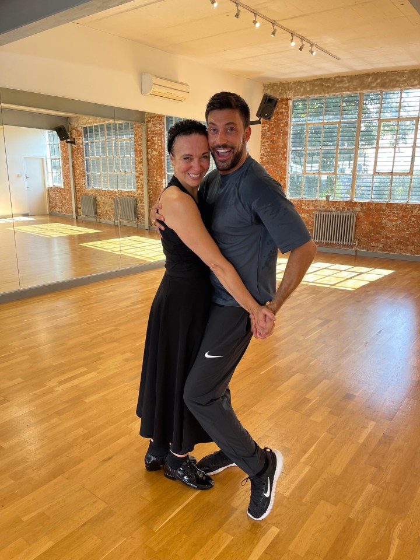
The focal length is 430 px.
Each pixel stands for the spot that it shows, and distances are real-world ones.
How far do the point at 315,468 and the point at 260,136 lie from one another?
875 centimetres

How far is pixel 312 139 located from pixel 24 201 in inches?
250

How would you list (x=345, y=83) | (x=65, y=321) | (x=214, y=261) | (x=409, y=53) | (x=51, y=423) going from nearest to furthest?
(x=214, y=261), (x=51, y=423), (x=65, y=321), (x=409, y=53), (x=345, y=83)

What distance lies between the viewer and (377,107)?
8.48 metres

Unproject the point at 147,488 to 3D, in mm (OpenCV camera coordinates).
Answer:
(-313, 1050, 2158)

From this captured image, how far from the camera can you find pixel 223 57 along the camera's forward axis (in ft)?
24.0

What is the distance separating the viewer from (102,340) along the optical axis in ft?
13.4

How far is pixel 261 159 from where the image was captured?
10.0 metres

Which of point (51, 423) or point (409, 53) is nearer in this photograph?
point (51, 423)

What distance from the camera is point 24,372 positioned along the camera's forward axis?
3.42 m

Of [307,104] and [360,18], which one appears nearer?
[360,18]

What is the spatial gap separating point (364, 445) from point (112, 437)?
1497 millimetres

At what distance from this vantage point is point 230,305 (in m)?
1.87

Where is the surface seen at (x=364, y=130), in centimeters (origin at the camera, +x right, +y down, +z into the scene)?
(314, -302, 869)

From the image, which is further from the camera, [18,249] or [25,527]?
[18,249]

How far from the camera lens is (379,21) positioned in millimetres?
5637

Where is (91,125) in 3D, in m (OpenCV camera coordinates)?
(-1.69, -2.21, 6.11)

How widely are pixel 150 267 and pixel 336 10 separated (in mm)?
4610

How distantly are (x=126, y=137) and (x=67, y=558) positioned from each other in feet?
19.9

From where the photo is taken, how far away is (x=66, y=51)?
5.54 meters

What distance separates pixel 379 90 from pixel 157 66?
175 inches

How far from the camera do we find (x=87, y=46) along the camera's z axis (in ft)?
18.9

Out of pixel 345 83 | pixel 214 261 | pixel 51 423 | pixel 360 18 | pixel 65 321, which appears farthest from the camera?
pixel 345 83
